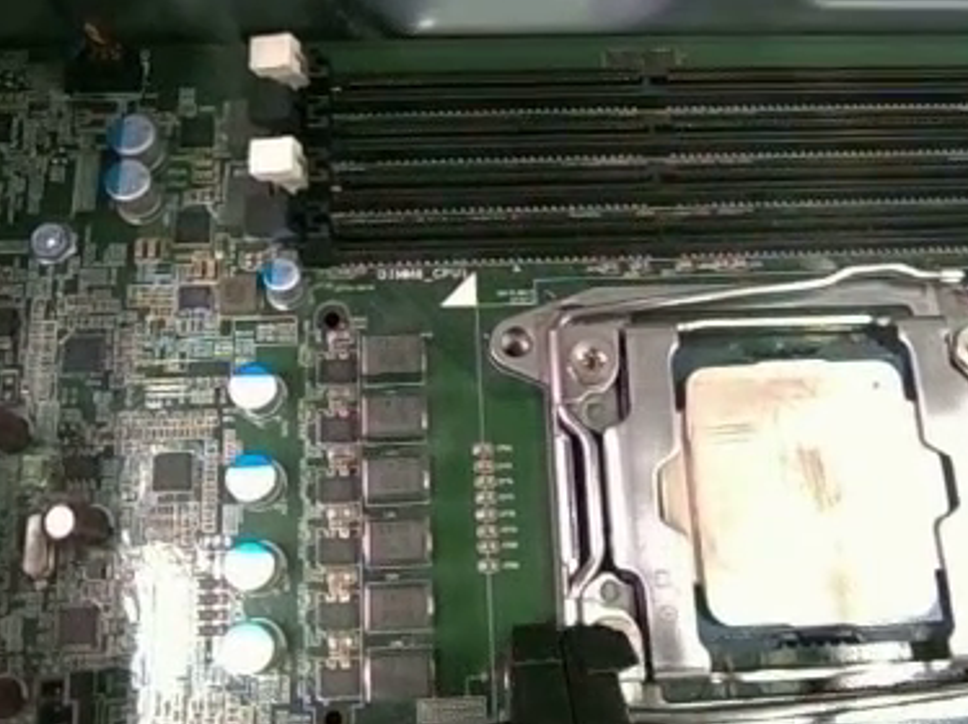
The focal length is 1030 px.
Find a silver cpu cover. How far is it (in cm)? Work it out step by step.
Position in the image: (801, 489)
Opposite edges: (788, 284), (822, 719)
Span in the image = √((822 - 788)² + (719 - 284)²) = 436 px
Actual span ≈ 7.4 cm
Depth = focal length · actual span / span in the image = 1030 · 7.4 / 436 = 17.5 cm
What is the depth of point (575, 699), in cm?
12.9
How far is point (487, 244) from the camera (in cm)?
18.7
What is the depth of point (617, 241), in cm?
18.8
